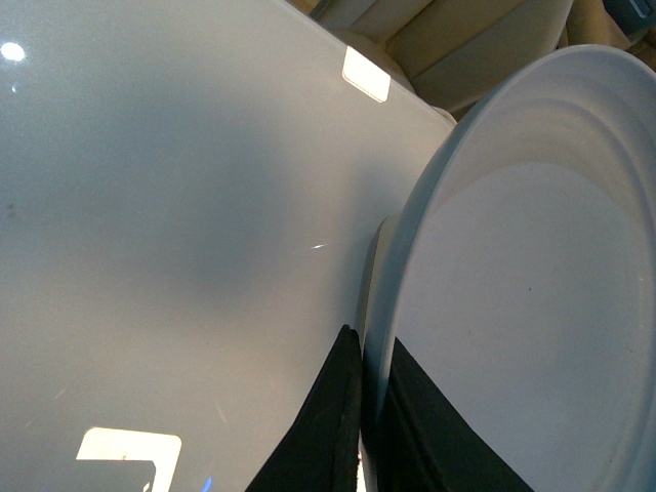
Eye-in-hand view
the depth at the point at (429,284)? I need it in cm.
Maybe 12.0 centimetres.

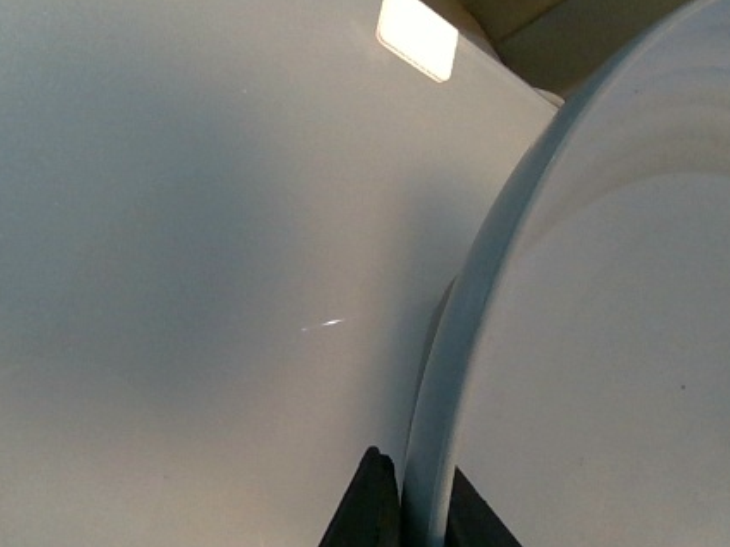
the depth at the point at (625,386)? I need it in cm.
Maybe 13.4 centimetres.

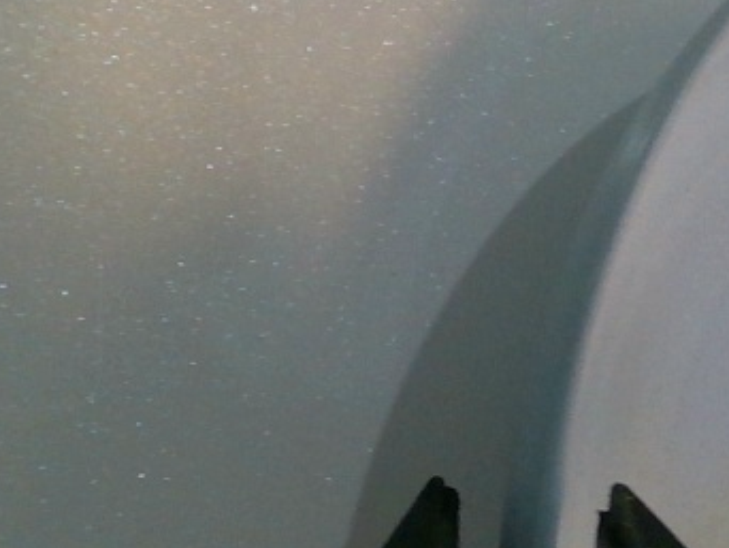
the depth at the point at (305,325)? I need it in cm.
Maybe 10.5 centimetres.

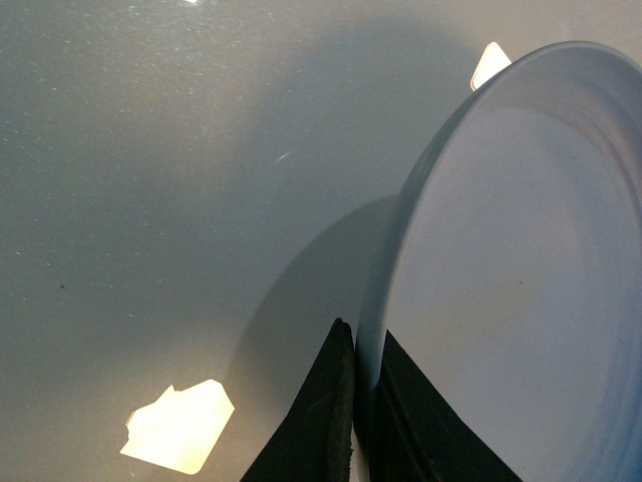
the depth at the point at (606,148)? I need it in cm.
Maybe 16.5 centimetres.

